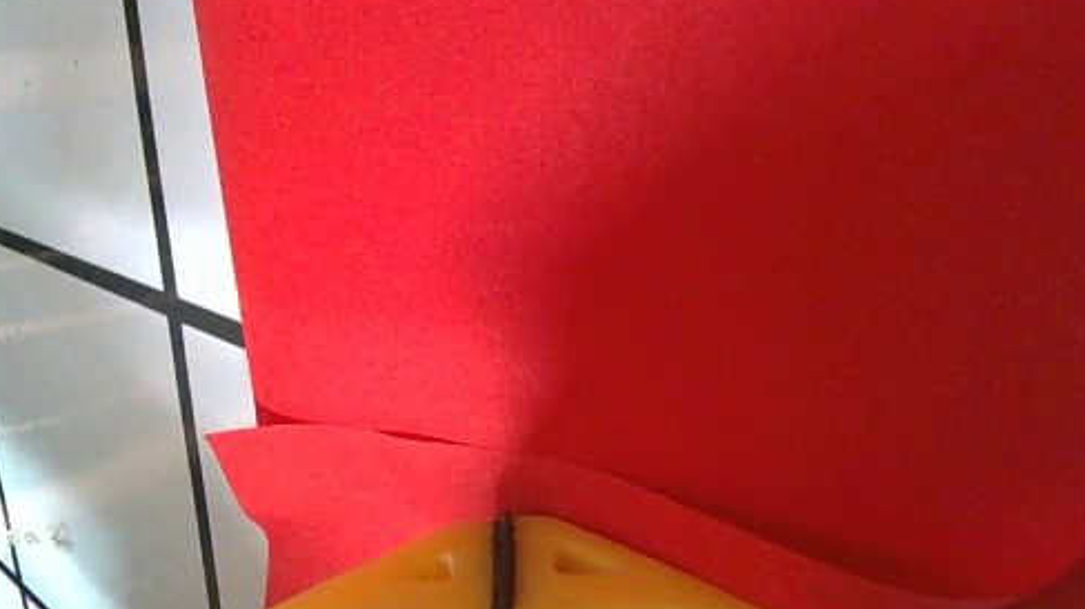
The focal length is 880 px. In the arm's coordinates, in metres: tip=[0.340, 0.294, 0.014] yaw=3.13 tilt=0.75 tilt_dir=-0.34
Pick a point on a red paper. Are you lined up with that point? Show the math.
Red paper: at (672, 58)
Spot straight below the gripper: (522, 559)
Offset right in the image ≈ 0.017 m
Offset up in the image ≈ 0.053 m
Image right, in the arm's axes = (cos(yaw), sin(yaw)) = (cos(3.13), sin(3.13)) = (-1.000, 0.012)
Image up, in the arm's axes = (-sin(yaw), cos(yaw)) = (-0.012, -1.000)
Move = offset right * image right + offset up * image up = 0.017 * (-1.000, 0.012) + 0.053 * (-0.012, -1.000) = (-0.018, -0.053) m
Target = tip + move = (0.340, 0.294) + (-0.018, -0.053) = (0.322, 0.241) m
Length of the move = sqrt((-0.018)^2 + (-0.053)^2) = 0.056 m
Lined up (within 0.02 m)? 0.056 >= 0.02, so no
